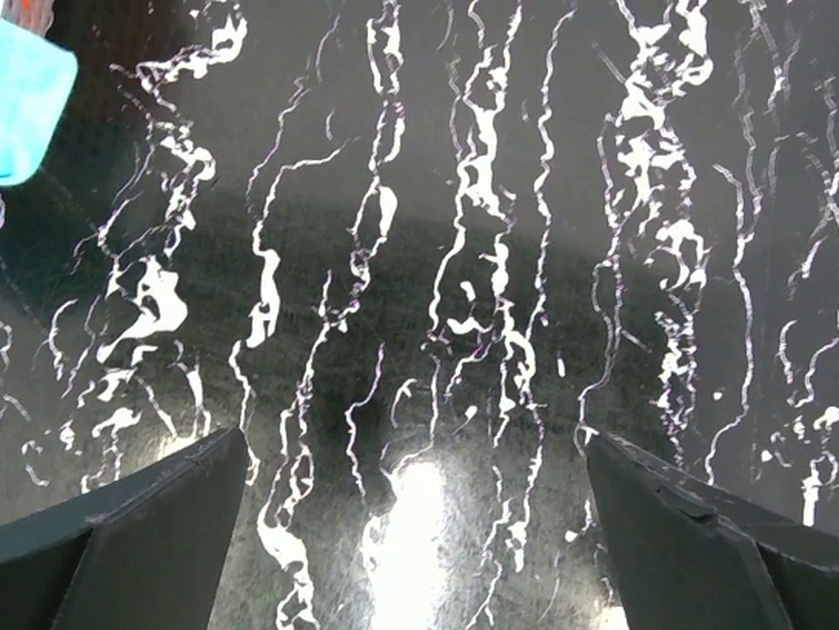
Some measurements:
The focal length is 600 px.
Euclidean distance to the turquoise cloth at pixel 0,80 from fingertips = 0.19 m
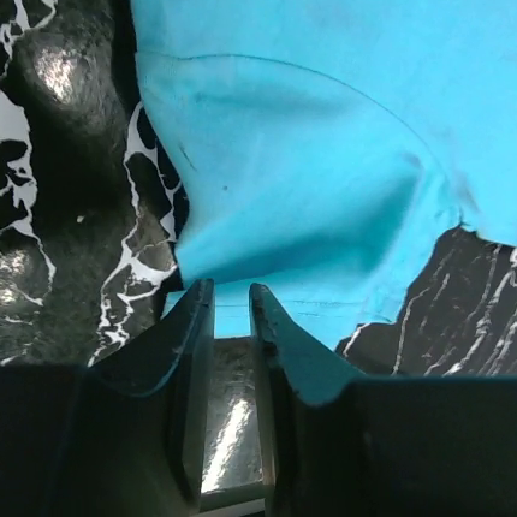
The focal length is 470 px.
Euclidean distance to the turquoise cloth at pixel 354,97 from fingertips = 0.10 m
